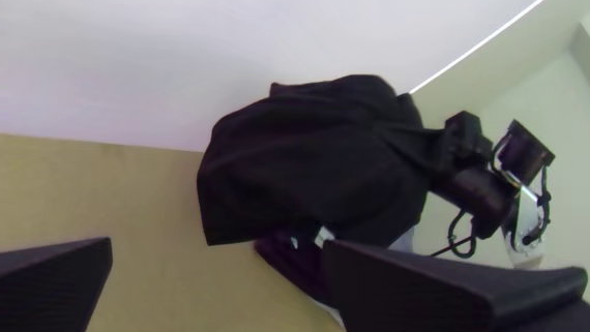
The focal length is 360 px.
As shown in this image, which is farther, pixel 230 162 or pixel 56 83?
pixel 56 83

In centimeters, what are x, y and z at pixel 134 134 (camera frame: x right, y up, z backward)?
(-35.1, 6.9, -72.6)

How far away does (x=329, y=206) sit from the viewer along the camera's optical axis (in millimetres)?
329

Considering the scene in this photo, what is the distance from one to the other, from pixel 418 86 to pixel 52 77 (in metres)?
1.08

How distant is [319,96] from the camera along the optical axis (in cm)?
35.4

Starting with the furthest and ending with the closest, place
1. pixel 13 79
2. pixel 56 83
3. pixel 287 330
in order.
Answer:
pixel 287 330 → pixel 56 83 → pixel 13 79

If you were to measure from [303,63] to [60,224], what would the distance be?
58.5cm

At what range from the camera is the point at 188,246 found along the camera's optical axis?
0.54 meters

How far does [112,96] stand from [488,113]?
198.6 cm

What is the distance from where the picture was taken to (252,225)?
34.6 cm

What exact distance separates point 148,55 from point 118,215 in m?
0.27

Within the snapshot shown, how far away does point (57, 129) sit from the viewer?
586 mm

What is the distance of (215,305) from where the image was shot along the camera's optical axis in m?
0.52

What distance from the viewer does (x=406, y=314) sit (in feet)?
0.24

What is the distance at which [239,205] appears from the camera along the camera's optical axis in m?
0.34

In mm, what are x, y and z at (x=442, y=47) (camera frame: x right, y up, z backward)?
(456, 342, -964)

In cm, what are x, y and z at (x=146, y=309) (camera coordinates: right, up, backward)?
(-19.1, -19.7, -42.3)

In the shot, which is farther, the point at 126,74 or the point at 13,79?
the point at 126,74

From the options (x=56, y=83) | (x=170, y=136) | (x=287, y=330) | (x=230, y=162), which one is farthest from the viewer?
(x=170, y=136)

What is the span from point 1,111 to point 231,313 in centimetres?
53.3

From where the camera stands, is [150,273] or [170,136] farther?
[170,136]

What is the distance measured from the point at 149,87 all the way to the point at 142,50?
4.14 inches

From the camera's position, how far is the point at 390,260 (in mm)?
81
